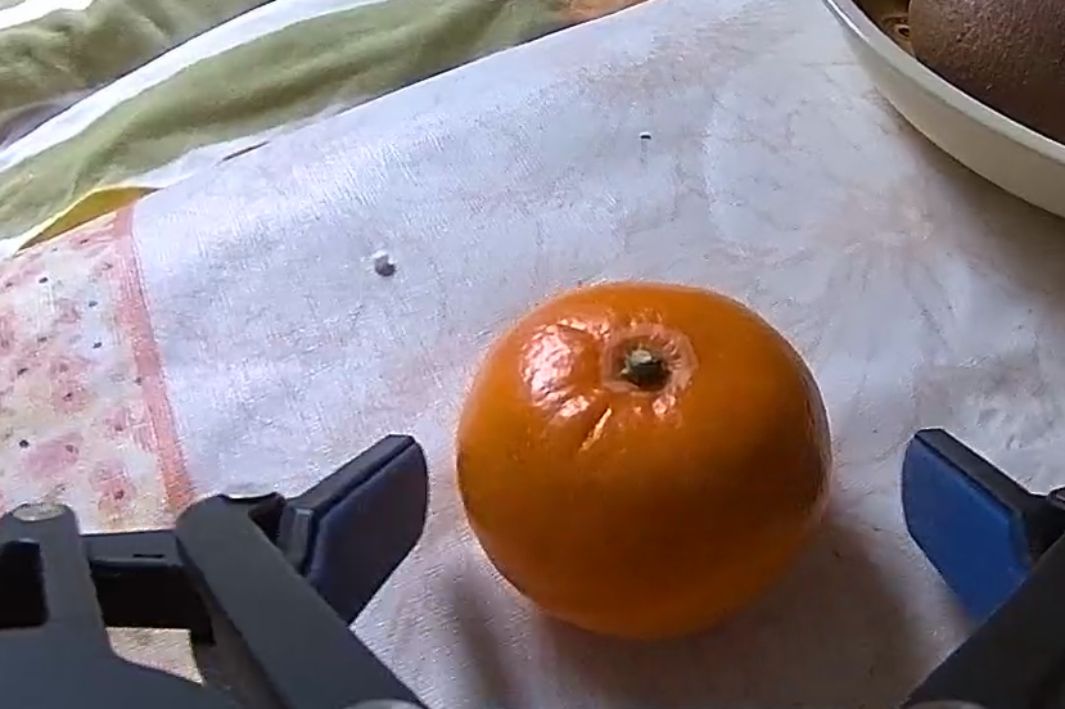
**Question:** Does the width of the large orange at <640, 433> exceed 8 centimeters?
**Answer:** No

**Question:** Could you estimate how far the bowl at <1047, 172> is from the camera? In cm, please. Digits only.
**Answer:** 18.0

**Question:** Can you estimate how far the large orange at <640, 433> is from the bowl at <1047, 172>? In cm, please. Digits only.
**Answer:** 10.3

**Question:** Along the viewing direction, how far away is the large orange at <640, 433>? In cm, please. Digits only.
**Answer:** 12.6

